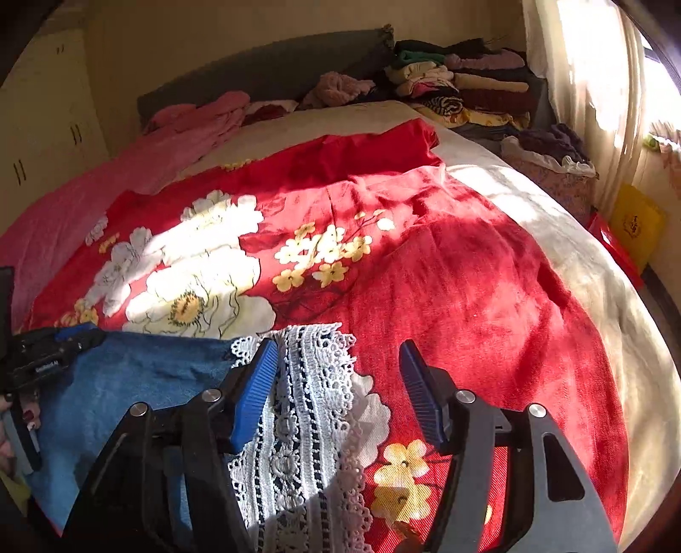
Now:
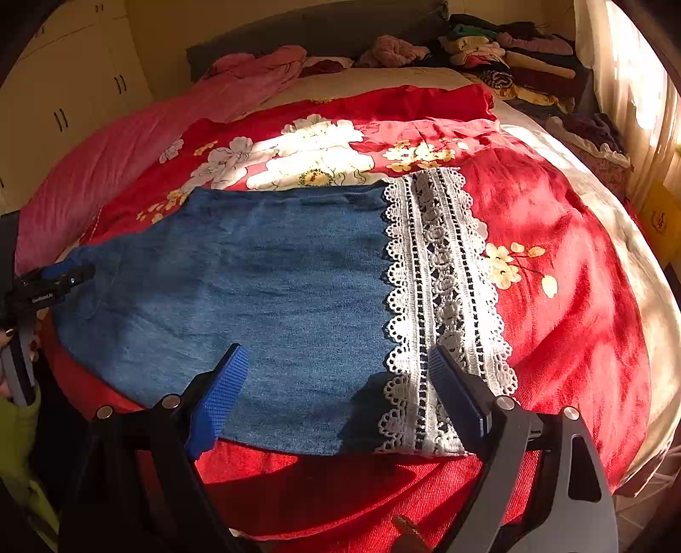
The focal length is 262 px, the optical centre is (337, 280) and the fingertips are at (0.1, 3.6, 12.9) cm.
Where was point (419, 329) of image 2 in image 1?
out of view
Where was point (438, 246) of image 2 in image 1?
[287, 484]
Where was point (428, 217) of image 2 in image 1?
[281, 429]
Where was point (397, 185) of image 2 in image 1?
[247, 361]
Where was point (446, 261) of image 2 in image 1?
[295, 511]
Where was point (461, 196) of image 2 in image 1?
[331, 393]
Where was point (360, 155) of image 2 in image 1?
[246, 260]
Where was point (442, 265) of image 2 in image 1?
[291, 513]
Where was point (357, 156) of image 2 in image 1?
[243, 262]
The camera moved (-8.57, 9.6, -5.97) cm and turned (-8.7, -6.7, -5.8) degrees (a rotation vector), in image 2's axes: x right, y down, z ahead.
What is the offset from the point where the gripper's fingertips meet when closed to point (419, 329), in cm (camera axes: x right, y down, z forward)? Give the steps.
Match in image 1: out of view, so can't triangulate
Estimated depth ≈ 13.9 cm
Right of the camera ≈ 4.6 cm
Down from the camera ≈ 2.7 cm
From the fingertips = (right, down, depth) - fingertips = (4.6, 2.7, 13.9) - (0.1, 3.6, 12.9) = (4.5, -0.9, 1.0) cm
Between the fingers? maybe
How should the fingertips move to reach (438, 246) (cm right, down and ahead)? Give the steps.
Match in image 1: (287, 484)
Lens distortion: too large to triangulate
Estimated depth ≈ 16.4 cm
Right of the camera ≈ 6.7 cm
Down from the camera ≈ -2.3 cm
From the fingertips = (right, down, depth) - fingertips = (6.7, -2.3, 16.4) - (0.1, 3.6, 12.9) = (6.6, -5.9, 3.5) cm
Between the fingers? no
